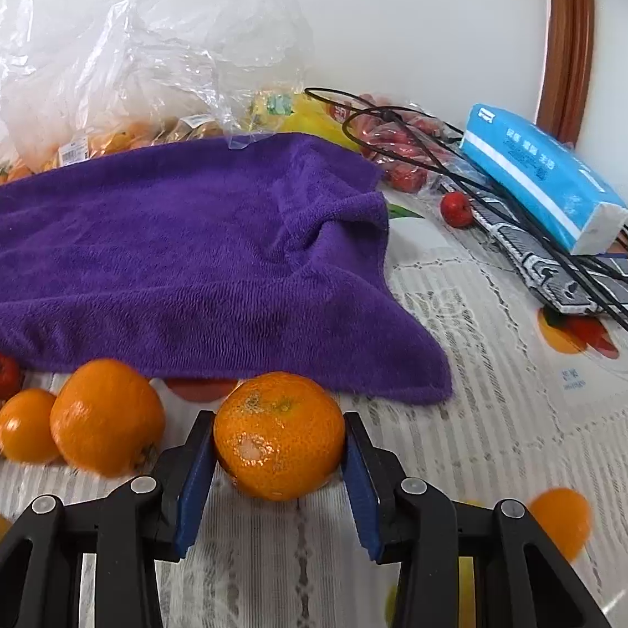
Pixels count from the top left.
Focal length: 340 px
Question: need width of the orange @ (279, 430)
In inches, please. Tell me briefly.
Answer: Somewhere near 1.5 inches.

Question: distance camera the orange @ (279, 430)
In inches, please. Tell me briefly.
Answer: 3.7 inches.

Question: what's the real distance the purple towel @ (203, 258) to the blue tissue pack @ (504, 135)
In inches, please. Tell me briefly.
Answer: Best guess: 10.4 inches.

